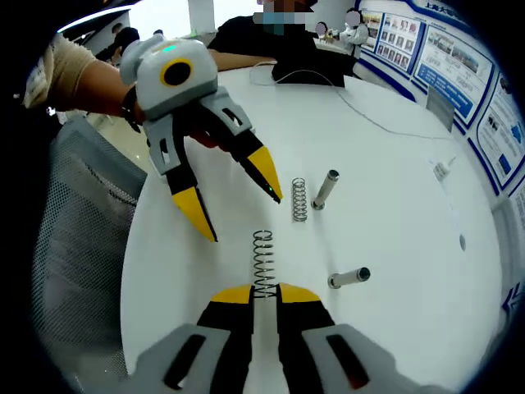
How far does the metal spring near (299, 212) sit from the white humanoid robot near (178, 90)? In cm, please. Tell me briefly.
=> About 17.6 centimetres.
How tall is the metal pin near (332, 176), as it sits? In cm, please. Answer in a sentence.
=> I'd say 5.8 centimetres.
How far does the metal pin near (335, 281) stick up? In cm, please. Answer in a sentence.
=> It's 5.7 centimetres tall.
